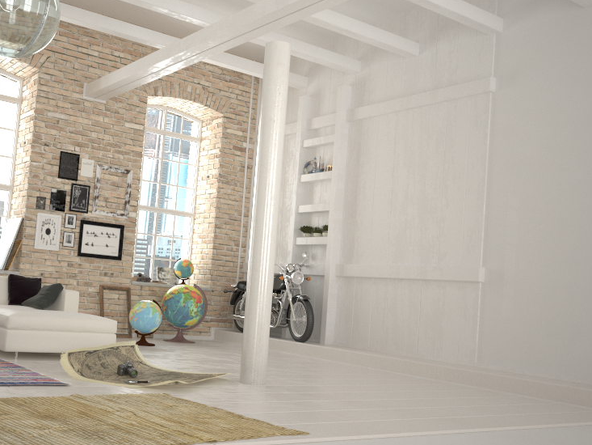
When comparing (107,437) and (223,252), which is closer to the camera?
(107,437)

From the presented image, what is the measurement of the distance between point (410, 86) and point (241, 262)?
4.13 m

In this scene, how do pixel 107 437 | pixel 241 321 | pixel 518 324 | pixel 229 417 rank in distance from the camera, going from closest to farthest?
1. pixel 107 437
2. pixel 229 417
3. pixel 518 324
4. pixel 241 321

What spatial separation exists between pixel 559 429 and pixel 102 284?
271 inches

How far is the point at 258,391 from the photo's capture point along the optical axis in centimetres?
594

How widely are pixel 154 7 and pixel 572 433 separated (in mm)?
6301

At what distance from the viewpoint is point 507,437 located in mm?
5002

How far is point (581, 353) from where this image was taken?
766 cm

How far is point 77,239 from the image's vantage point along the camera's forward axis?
10.2 m

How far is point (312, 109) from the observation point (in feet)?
37.3

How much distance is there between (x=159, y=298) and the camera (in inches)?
436

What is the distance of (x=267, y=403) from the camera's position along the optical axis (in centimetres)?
532

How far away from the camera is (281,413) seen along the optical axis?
16.1 feet

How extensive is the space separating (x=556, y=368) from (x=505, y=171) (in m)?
2.26

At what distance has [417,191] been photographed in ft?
31.3

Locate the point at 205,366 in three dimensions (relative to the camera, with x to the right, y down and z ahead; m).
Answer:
(-0.96, 1.52, 7.52)

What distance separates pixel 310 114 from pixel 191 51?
11.4 feet

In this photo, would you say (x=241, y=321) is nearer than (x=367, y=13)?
No

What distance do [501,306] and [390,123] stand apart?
300cm

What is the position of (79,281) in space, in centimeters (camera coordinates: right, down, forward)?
(-315, 85, 1022)

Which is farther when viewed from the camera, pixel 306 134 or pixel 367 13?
pixel 306 134

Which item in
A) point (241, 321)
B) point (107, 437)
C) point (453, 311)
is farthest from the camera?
point (241, 321)

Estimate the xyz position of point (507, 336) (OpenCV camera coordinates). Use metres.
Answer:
(2.34, 1.27, 8.32)
